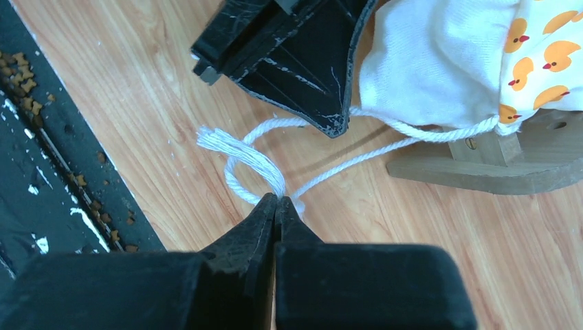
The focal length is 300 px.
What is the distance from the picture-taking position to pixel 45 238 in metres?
0.23

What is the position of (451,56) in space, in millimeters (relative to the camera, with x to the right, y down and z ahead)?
(85, -56, 153)

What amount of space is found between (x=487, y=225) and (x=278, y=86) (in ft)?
1.00

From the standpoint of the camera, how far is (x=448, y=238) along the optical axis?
317mm

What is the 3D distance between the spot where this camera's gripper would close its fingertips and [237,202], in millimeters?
119

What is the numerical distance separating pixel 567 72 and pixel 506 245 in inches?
10.41

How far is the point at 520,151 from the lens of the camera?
0.585 feet

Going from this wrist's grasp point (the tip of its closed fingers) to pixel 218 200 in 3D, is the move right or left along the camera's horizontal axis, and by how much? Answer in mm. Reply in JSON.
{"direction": "left", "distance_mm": 55}

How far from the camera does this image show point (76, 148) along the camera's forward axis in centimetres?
24.6

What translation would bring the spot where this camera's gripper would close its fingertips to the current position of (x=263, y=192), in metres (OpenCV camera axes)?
(-0.016, 0.009, 0.117)

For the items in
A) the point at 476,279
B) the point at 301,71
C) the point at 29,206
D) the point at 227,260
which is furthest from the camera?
the point at 476,279

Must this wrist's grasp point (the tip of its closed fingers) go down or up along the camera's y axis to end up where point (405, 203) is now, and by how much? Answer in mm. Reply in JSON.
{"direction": "down", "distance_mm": 24}

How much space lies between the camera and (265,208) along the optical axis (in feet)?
0.39

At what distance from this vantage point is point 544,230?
0.35 m

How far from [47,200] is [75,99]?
3.20 inches

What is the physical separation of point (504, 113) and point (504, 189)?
4.6 centimetres

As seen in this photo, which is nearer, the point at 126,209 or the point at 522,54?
the point at 522,54

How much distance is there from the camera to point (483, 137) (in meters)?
0.19

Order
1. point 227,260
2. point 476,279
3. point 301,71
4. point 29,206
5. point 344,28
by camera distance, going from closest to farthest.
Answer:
1. point 227,260
2. point 344,28
3. point 301,71
4. point 29,206
5. point 476,279

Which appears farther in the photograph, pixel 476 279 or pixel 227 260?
pixel 476 279

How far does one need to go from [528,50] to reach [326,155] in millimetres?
166

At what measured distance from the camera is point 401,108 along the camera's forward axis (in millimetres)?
177

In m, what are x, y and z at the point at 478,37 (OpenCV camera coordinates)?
(0.093, -0.061, 0.143)

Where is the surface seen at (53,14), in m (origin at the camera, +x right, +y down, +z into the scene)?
(-0.177, -0.112, 0.220)

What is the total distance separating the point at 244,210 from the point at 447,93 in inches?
7.12

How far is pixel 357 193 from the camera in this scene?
0.29 m

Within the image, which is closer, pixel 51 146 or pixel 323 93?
pixel 323 93
